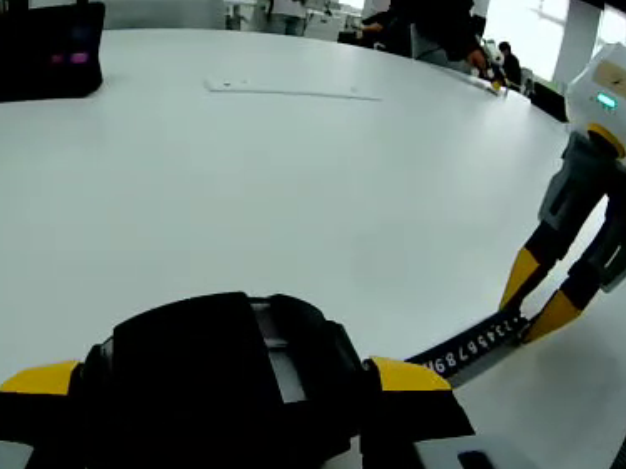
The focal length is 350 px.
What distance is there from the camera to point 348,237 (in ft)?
0.87

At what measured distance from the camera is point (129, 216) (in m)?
0.22

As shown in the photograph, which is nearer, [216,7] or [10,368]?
[10,368]

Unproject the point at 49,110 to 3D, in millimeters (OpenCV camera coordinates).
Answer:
(-311, -147, 317)

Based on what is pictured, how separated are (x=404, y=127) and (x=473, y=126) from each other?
250mm

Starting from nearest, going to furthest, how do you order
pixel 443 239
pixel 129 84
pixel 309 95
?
1. pixel 443 239
2. pixel 129 84
3. pixel 309 95

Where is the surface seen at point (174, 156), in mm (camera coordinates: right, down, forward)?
(-125, -71, 297)

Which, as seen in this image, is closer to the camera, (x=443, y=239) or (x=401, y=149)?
(x=443, y=239)

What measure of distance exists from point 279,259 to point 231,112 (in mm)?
256

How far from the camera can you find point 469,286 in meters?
0.26

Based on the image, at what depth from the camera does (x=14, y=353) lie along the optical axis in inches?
4.73

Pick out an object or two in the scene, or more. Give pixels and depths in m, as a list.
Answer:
- tape case (219, 441): 0.066 m

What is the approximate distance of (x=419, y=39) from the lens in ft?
4.34

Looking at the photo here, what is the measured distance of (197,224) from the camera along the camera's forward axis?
23.5 centimetres

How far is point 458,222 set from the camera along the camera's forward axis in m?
0.33

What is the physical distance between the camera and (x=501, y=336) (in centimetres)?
20.1

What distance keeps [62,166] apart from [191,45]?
0.60 meters

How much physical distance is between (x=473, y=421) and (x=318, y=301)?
122mm
